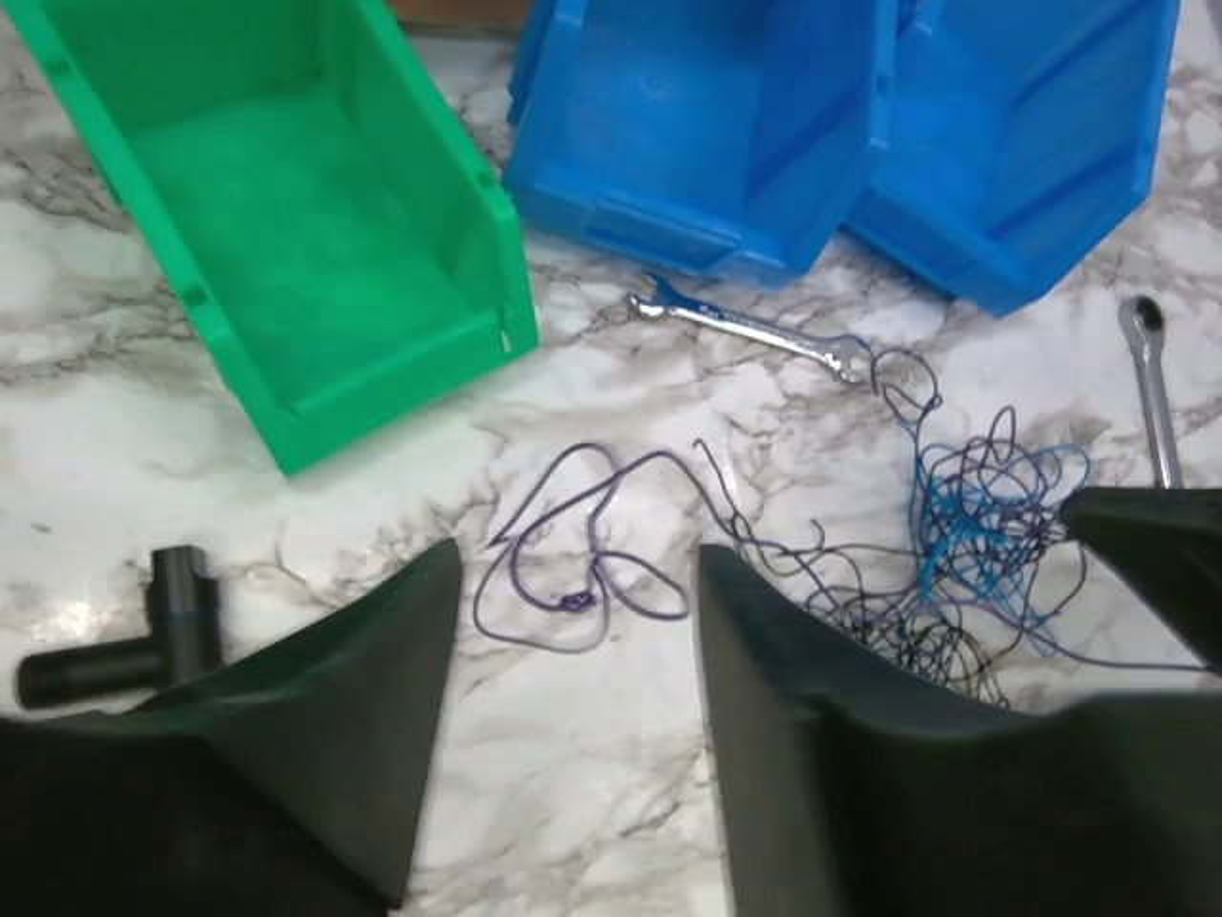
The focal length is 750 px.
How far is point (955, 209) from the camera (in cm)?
48.3
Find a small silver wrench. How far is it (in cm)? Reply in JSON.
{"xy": [837, 352], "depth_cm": 42.4}
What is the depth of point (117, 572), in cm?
28.4
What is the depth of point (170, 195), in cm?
31.9
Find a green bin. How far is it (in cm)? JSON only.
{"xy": [329, 224], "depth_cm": 34.0}
